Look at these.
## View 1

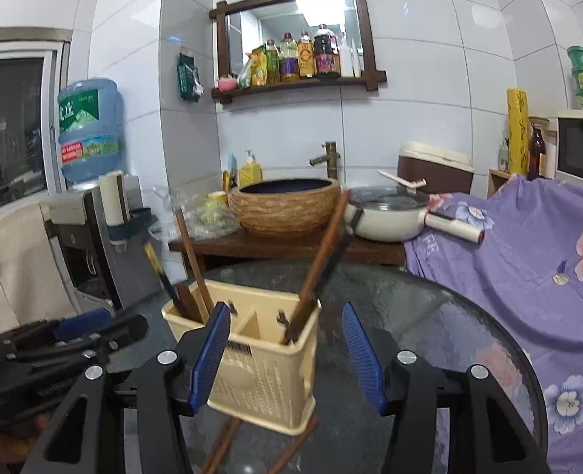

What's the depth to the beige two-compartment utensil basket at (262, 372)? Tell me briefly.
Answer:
About 8.0 in from the camera.
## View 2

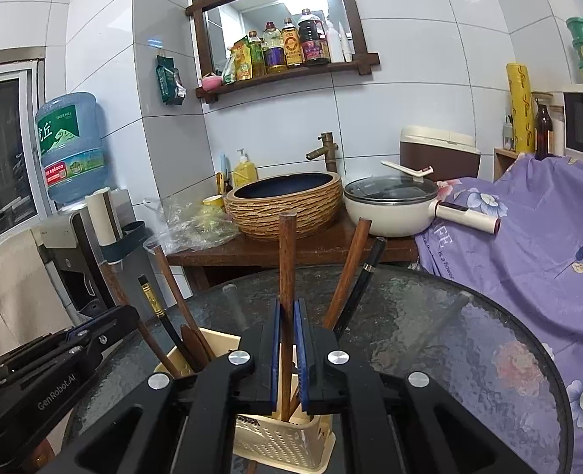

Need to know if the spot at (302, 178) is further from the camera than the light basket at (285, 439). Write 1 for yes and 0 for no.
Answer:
1
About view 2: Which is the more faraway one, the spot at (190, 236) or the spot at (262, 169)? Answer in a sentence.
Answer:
The farther one is the spot at (262, 169).
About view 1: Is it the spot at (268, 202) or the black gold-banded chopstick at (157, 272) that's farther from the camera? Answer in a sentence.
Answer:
The more distant is the spot at (268, 202).
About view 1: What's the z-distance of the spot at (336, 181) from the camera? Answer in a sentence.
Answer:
Its depth is about 36.7 in.
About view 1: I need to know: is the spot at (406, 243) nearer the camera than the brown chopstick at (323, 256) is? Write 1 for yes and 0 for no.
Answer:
0
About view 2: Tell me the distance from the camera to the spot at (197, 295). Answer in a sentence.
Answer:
It's about 22.9 in away.
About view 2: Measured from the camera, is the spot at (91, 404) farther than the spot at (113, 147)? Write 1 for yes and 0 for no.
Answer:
0
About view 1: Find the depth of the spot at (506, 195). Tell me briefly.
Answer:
Roughly 28.0 in from the viewpoint.
